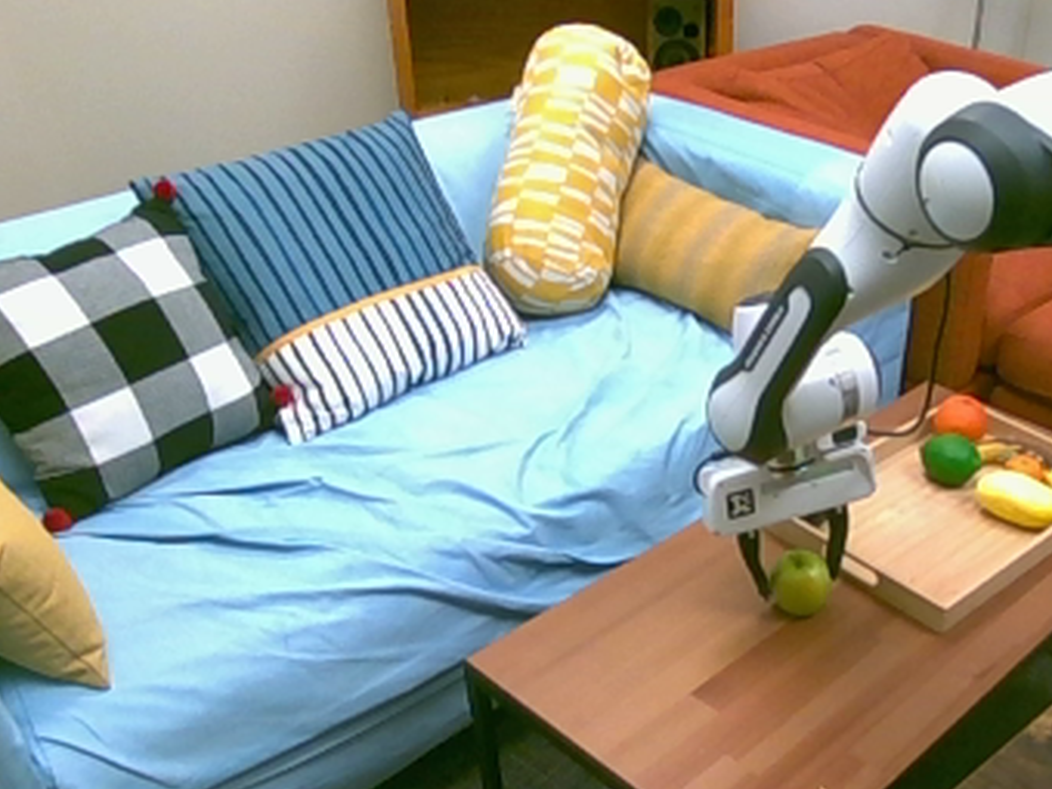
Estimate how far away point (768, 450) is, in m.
1.16
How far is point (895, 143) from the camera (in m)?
0.96
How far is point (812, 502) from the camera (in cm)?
136.1
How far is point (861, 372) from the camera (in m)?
1.20
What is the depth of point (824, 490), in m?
1.36
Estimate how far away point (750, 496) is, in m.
1.34
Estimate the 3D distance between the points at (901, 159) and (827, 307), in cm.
13.9
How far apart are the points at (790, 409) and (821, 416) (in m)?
0.05
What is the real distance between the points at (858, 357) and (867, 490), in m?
0.22
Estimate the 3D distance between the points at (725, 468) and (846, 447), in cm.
13.4
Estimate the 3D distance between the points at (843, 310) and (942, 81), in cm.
19.9
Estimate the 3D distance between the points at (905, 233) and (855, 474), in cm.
41.4
